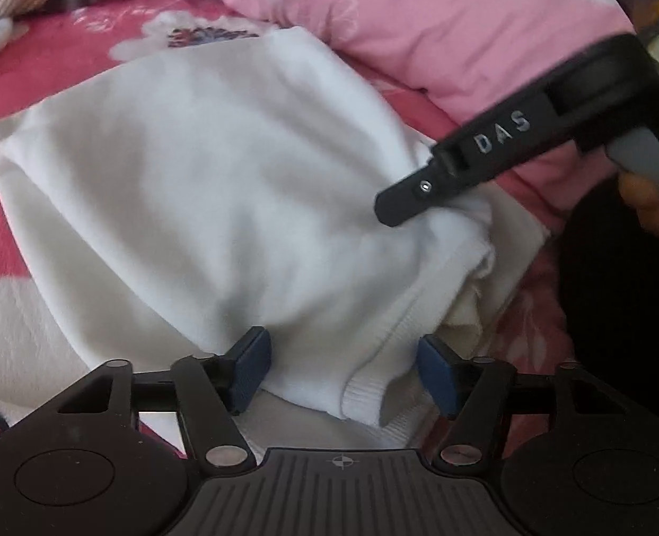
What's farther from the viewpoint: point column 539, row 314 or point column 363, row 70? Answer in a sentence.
Given point column 539, row 314 and point column 363, row 70, the farther one from the lens is point column 363, row 70.
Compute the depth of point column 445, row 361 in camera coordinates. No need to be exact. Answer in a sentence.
Point column 445, row 361 sits 11 centimetres from the camera.
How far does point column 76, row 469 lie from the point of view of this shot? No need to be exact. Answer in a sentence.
From the viewpoint of this photo, point column 76, row 469 is 5 centimetres away.
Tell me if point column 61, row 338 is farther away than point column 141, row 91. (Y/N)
N.
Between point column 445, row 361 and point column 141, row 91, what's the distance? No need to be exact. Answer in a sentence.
Point column 445, row 361 and point column 141, row 91 are 22 centimetres apart.
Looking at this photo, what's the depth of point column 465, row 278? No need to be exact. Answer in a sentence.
The distance from the camera to point column 465, row 278 is 17 centimetres.
